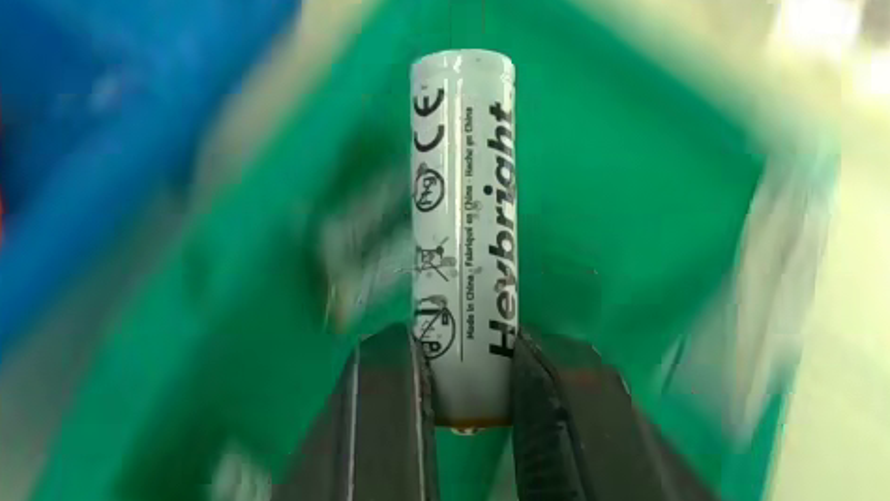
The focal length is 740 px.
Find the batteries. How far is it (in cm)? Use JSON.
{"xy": [459, 222], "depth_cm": 9.7}
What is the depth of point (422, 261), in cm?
9.8
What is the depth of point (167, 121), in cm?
13.9
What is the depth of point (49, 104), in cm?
18.6
